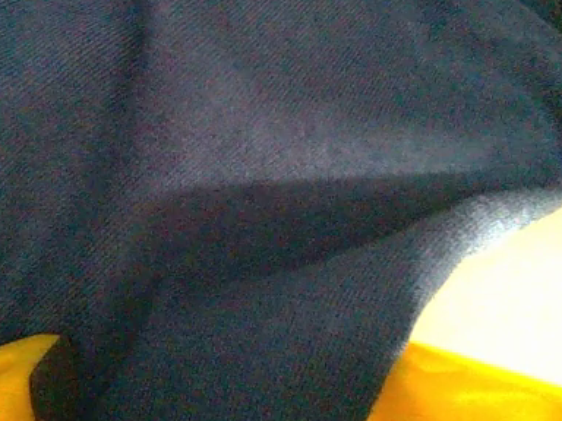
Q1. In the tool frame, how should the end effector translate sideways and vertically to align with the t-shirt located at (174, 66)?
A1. In the gripper's frame, pointing the fingers straight at the t-shirt located at (174, 66) calls for a shift of 7 mm left and 41 mm up.

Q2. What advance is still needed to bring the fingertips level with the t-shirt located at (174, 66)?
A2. Projected onto the approach axis, the distance from the fingertips to the t-shirt located at (174, 66) comes to 30 mm.

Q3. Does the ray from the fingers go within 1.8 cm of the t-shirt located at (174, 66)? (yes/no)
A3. No.

